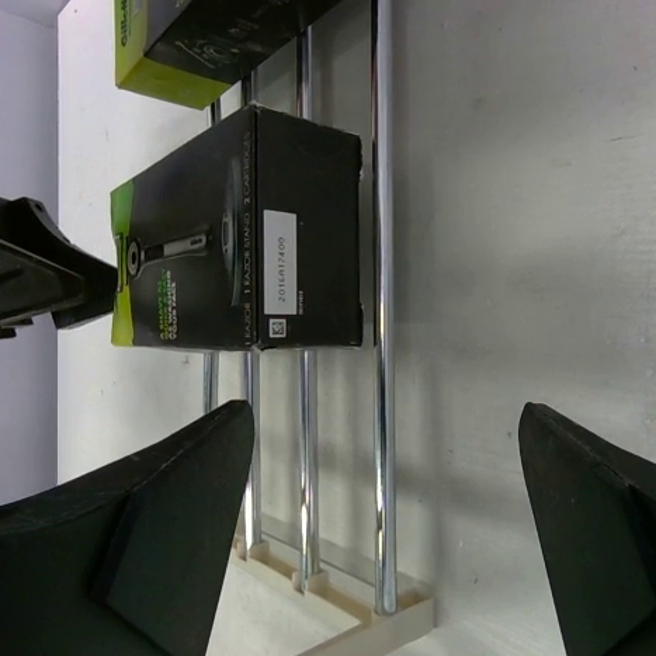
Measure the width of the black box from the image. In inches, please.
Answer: 3.7
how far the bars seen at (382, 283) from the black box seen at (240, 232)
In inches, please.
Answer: 2.5
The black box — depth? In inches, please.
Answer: 8.7
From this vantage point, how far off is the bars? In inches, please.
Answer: 9.6
